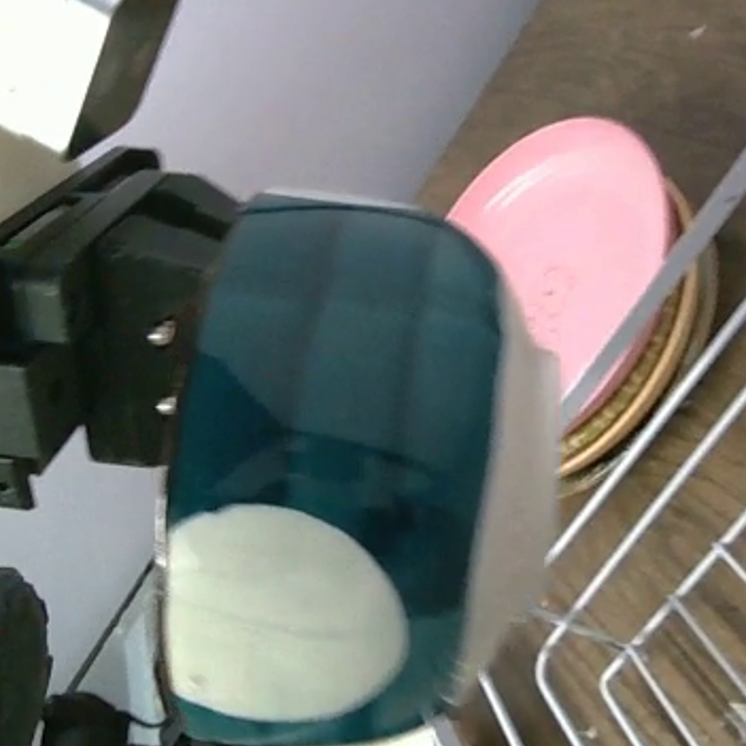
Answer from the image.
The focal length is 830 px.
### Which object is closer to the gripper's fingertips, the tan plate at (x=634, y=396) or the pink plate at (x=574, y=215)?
The tan plate.

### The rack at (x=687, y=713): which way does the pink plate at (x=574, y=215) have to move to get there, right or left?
Right.

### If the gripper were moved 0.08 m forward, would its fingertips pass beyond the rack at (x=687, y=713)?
No.

